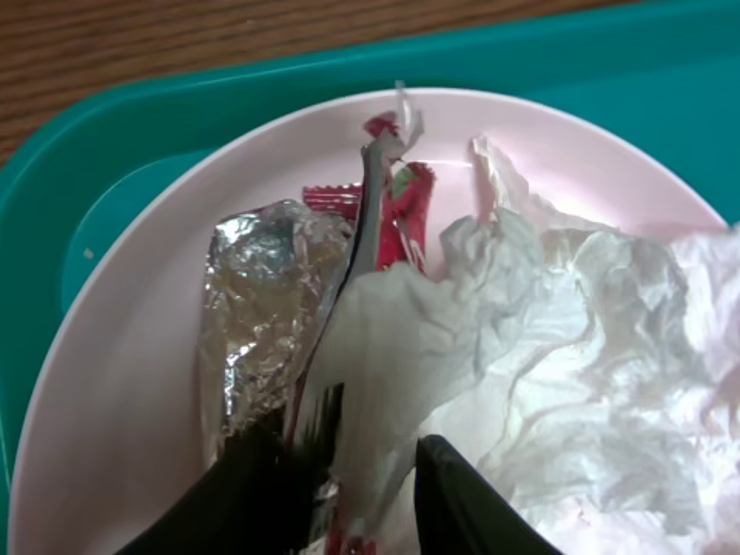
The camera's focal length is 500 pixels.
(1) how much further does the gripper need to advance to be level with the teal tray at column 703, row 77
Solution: The teal tray at column 703, row 77 is 9.5 cm ahead.
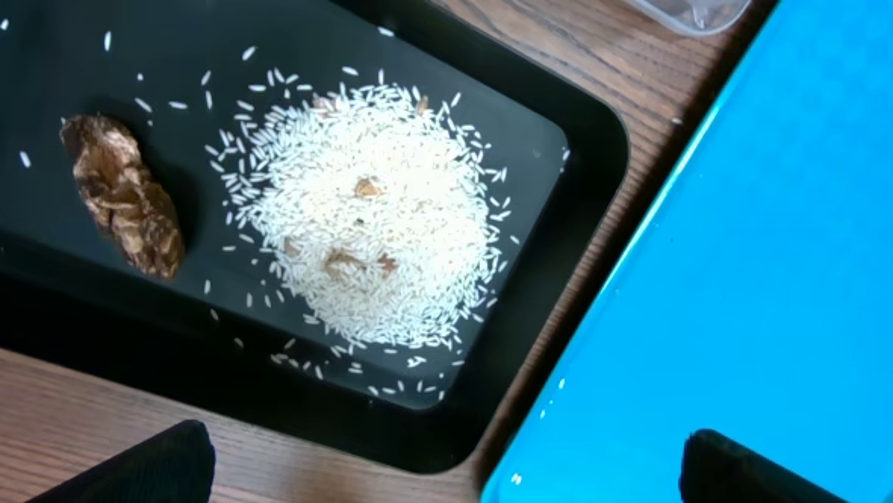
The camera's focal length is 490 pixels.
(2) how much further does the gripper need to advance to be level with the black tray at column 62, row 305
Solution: The black tray at column 62, row 305 is 11.9 cm ahead.
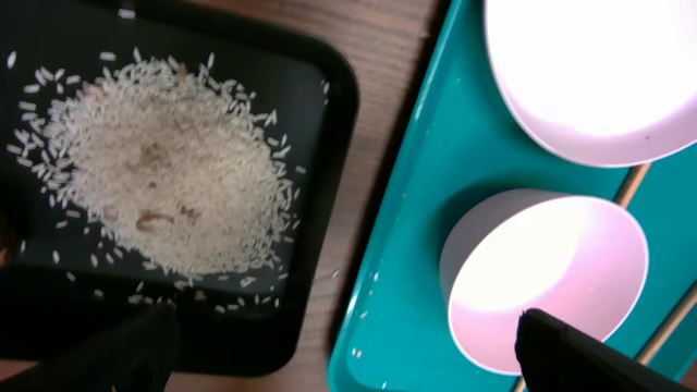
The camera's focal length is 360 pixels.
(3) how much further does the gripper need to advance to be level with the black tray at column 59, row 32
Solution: The black tray at column 59, row 32 is 10.9 cm ahead.
